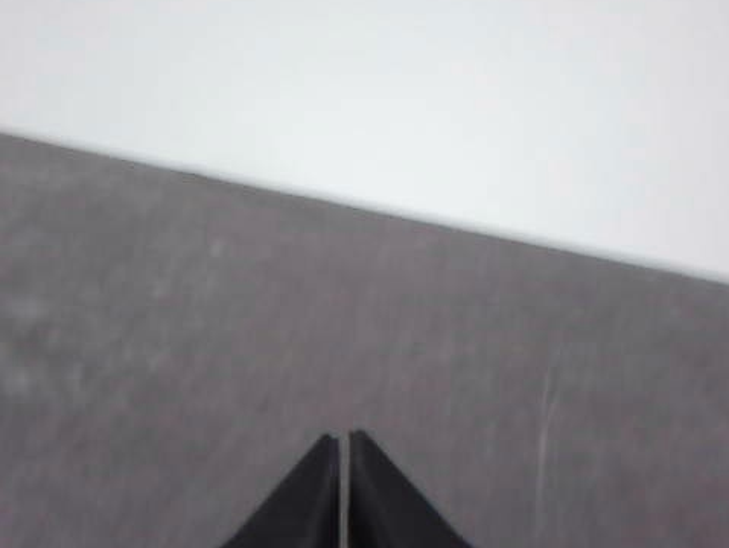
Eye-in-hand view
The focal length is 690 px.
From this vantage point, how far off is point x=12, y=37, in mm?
685
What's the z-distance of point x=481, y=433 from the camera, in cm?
40.8
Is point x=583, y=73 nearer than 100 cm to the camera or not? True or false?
True.
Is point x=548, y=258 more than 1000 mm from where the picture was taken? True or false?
False.
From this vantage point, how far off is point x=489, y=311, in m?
0.562
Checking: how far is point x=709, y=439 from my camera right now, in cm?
45.2
